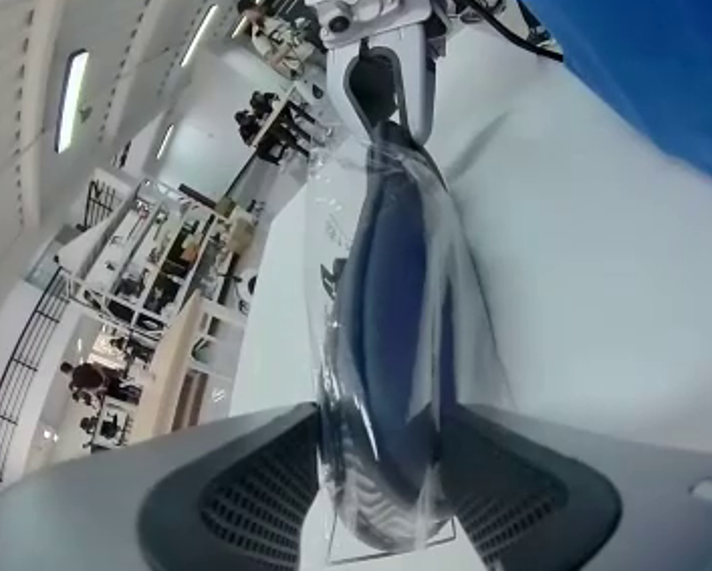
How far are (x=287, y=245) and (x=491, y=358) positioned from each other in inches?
19.37

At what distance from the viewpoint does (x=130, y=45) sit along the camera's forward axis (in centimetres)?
287.4

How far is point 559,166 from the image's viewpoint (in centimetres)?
19.1

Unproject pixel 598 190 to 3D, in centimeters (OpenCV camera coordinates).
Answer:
(16.1, -6.1, 16.1)

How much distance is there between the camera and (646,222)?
13.0 cm

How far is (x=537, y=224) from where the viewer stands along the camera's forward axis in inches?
7.51

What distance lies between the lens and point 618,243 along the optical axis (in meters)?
0.141

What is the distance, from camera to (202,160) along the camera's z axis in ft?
17.155

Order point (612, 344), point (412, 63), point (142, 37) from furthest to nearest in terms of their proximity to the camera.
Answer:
point (142, 37)
point (412, 63)
point (612, 344)

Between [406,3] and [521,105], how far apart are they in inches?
5.83

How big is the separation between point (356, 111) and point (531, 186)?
0.538 feet

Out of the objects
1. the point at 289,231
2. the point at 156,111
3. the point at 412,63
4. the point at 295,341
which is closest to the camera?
the point at 412,63

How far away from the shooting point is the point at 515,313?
0.594 ft

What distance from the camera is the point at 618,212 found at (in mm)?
146

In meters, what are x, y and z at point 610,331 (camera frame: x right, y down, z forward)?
(0.134, 0.027, 0.130)

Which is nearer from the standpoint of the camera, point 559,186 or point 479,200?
point 559,186

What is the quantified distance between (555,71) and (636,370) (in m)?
0.284

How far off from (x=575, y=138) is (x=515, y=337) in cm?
16.4

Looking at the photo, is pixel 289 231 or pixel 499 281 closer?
pixel 499 281

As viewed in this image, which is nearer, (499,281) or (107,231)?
(499,281)

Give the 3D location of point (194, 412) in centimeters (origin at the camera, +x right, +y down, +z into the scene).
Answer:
(-197.7, 157.1, 340.0)

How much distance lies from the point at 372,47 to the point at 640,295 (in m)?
0.269

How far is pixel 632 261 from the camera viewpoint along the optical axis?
0.431 ft
